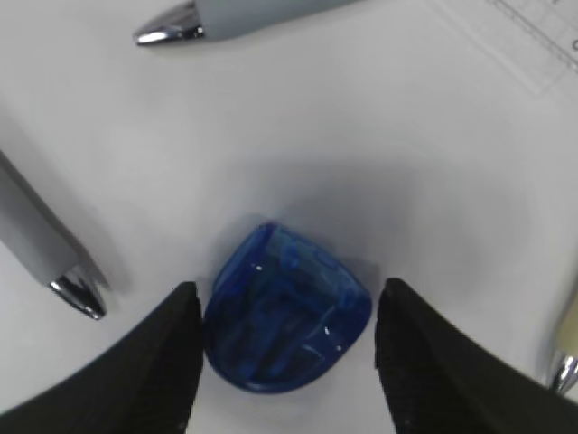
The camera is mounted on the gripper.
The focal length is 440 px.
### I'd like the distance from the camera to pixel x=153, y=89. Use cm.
roughly 11 cm

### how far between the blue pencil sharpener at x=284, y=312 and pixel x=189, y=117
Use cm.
roughly 5 cm

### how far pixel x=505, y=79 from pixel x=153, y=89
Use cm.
roughly 9 cm

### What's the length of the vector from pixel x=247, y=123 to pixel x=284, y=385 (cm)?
roughly 7 cm

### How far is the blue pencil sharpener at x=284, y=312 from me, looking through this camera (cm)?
roughly 11 cm

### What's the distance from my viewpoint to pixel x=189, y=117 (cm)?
roughly 11 cm

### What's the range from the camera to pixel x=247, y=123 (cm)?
roughly 11 cm

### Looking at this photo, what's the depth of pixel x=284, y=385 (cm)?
roughly 11 cm

